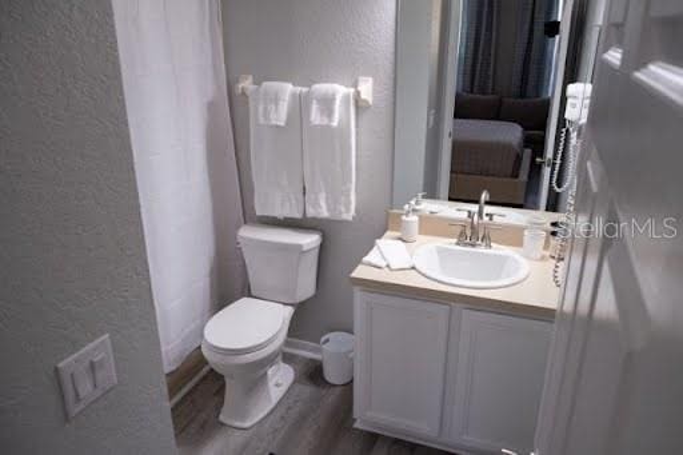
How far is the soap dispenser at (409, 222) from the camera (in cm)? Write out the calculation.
Edges: (411, 202), (408, 242)
Physical span: about 17.9 cm
Apparent span = sqrt((411 - 408)^2 + (242 - 202)^2) = 40 px
Focal length: about 500 px
Depth = focal length * physical span / apparent span = 500 * 17.9 / 40 = 223.8 cm
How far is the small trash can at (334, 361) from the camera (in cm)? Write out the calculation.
Edges: (336, 331), (336, 385)
Physical span: about 27.6 cm
Apparent span = 385 - 331 = 54 px
Depth = focal length * physical span / apparent span = 500 * 27.6 / 54 = 255.6 cm
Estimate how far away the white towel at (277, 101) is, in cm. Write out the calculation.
Edges: (275, 81), (275, 126)
Physical span: about 20.3 cm
Apparent span = 126 - 81 = 45 px
Depth = focal length * physical span / apparent span = 500 * 20.3 / 45 = 225.6 cm
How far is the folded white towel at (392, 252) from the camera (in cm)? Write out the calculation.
Edges: (375, 240), (412, 267)
Physical span: about 18.8 cm
Apparent span = sqrt((412 - 375)^2 + (267 - 240)^2) = 46 px
Depth = focal length * physical span / apparent span = 500 * 18.8 / 46 = 204.3 cm
